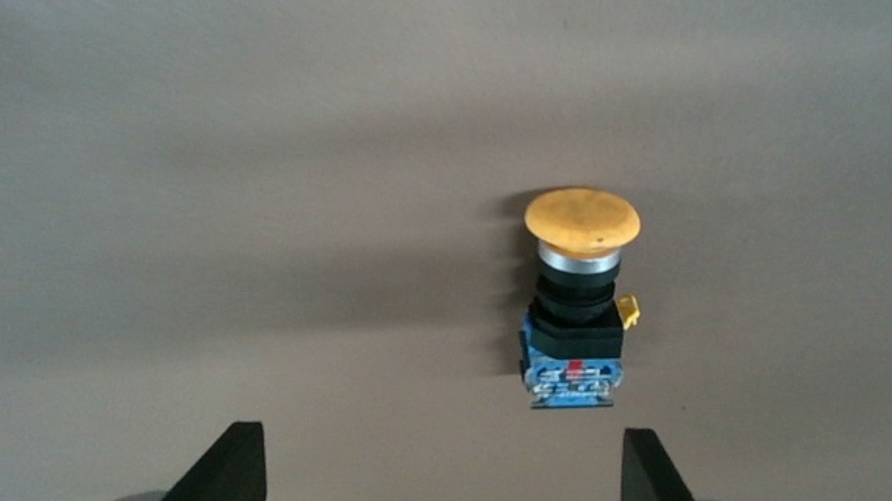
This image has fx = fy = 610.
[INFO] L/R of the button @ (580, 305) w.r.t. gripper: right
[INFO] the button @ (580, 305) vertical misalignment, end effector frame (m): up by 0.03
[INFO] the button @ (580, 305) ahead of fingertips along the gripper's pointing direction (m): 0.05
